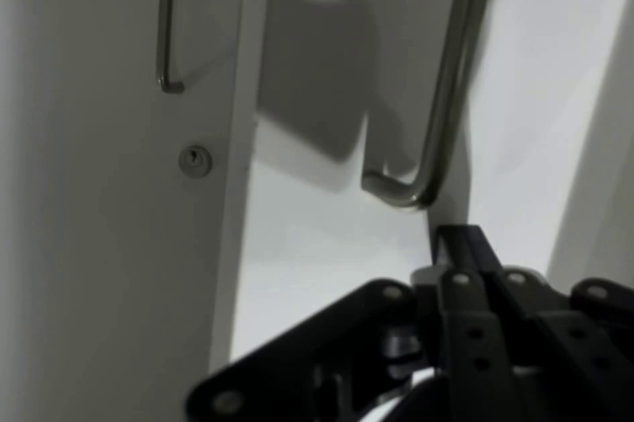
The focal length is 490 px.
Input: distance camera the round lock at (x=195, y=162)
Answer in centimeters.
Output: ~36.5 cm
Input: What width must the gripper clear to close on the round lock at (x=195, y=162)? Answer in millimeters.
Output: ~25 mm
